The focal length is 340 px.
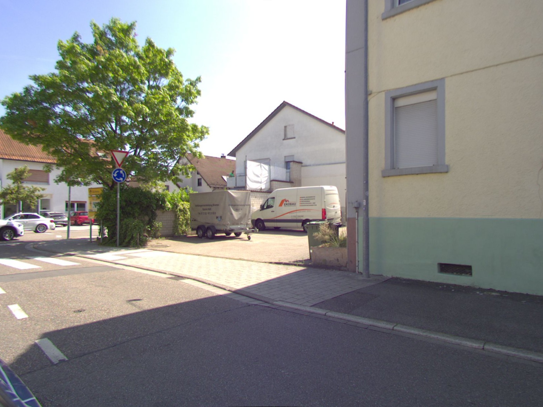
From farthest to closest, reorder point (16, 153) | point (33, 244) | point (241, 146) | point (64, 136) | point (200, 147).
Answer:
1. point (16, 153)
2. point (241, 146)
3. point (33, 244)
4. point (200, 147)
5. point (64, 136)

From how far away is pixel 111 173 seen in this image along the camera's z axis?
17.8 metres

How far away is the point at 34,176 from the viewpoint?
35.6 metres

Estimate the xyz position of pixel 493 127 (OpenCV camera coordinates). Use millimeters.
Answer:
(3951, -1318, 6038)

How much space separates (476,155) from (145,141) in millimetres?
13509

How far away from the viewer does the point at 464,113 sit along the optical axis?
6339mm

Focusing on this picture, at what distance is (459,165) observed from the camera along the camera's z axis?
6.38m

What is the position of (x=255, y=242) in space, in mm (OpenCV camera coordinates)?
(-767, 1762, 15796)

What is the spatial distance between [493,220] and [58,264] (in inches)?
436

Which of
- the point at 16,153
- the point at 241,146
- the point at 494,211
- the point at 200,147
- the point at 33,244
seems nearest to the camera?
the point at 494,211

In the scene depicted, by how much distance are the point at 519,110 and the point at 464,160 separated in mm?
1120

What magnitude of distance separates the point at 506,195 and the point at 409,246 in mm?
1914

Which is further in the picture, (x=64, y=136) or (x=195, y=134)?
(x=195, y=134)

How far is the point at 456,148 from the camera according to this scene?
639 cm

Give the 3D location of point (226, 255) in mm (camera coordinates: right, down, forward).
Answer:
(-1520, 1717, 11509)

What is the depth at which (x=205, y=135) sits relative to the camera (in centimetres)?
1826

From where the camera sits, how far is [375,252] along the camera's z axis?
7.40 meters

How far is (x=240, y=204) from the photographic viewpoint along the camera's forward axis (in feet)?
54.9

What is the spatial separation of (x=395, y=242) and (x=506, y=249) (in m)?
1.92

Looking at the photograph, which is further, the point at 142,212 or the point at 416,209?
the point at 142,212

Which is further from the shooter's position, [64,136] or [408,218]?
[64,136]

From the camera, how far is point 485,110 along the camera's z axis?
241 inches

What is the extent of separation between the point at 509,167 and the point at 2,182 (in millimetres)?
41255
